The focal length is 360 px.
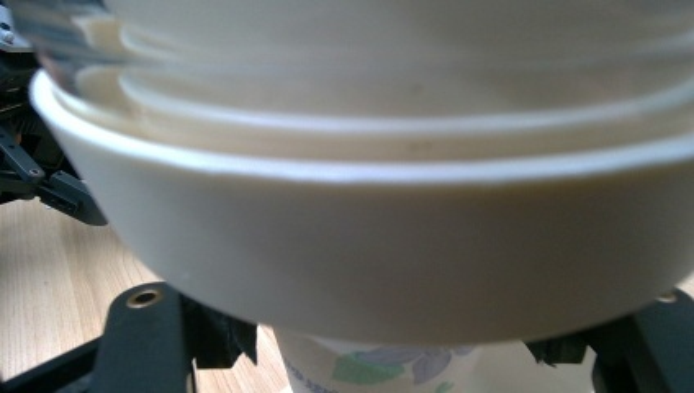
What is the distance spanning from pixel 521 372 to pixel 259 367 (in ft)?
0.486

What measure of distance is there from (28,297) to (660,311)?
0.347m

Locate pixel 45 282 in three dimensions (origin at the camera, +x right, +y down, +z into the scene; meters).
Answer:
(-0.227, 0.065, 0.266)

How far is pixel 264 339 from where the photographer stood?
219mm

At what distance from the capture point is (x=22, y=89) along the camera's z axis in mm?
253

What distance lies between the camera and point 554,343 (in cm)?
7.7

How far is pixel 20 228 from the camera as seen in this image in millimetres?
319

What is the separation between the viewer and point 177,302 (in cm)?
6.8

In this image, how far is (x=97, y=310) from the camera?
243 mm

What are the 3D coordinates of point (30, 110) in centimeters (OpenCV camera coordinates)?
(-22.5, -6.1, 25.1)

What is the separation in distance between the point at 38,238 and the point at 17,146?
11.8 centimetres

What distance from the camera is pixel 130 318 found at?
63 mm

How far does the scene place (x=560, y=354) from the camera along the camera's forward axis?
0.254 ft

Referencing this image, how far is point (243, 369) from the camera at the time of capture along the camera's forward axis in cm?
20.4

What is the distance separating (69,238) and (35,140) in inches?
3.79

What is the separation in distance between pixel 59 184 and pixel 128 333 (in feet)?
0.750

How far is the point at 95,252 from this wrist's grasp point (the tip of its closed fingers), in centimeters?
28.2

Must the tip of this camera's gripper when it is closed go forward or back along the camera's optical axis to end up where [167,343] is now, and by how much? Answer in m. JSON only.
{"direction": "back", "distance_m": 0.054}

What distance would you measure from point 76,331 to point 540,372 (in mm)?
286

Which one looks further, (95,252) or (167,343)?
(95,252)

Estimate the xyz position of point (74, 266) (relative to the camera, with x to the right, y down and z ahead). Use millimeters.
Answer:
(-215, 55, 279)
